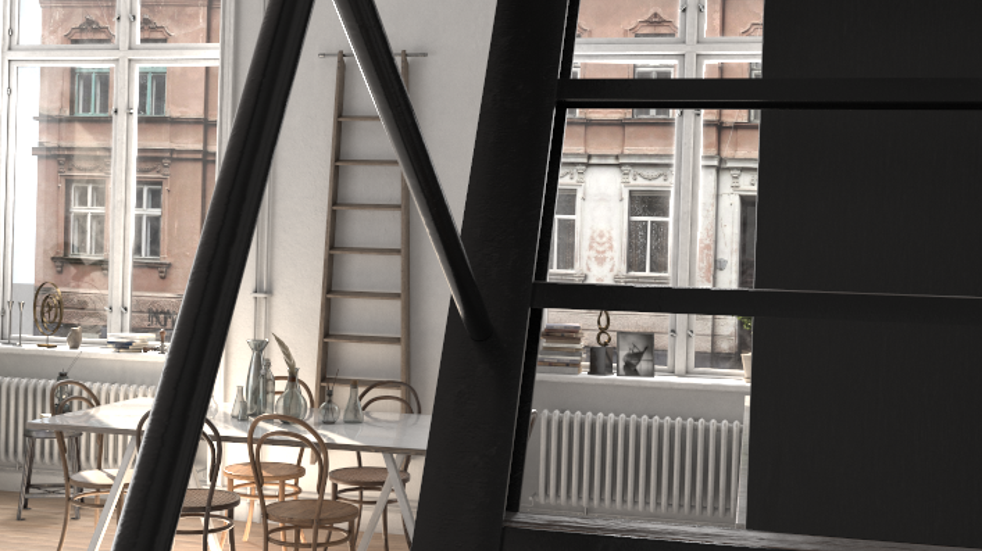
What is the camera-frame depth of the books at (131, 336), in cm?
790.8
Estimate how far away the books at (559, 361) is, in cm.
726.3
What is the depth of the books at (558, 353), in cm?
727.6
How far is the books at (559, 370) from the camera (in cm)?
726.5
